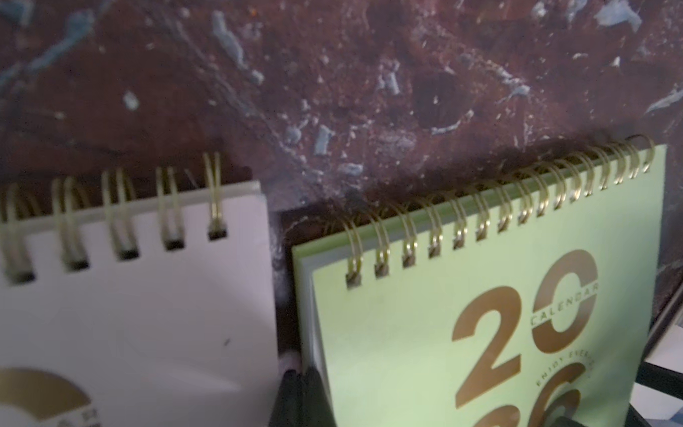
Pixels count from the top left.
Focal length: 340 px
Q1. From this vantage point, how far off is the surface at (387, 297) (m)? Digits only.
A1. 0.094

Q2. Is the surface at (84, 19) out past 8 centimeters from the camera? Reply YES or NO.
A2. NO

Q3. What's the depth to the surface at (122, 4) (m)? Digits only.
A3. 0.055

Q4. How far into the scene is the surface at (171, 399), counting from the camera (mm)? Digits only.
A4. 77

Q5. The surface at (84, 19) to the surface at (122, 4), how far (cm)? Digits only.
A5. 0.7

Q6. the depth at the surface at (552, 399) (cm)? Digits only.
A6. 14.5

